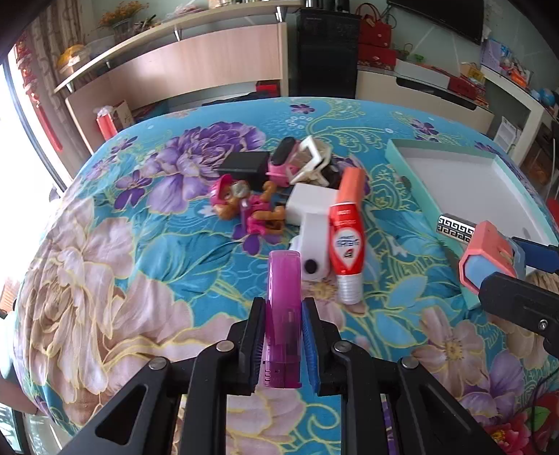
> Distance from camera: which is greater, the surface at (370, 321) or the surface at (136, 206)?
surface at (136, 206)
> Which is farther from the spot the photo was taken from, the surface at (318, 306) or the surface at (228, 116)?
surface at (228, 116)
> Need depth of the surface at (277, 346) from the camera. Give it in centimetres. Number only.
10.4
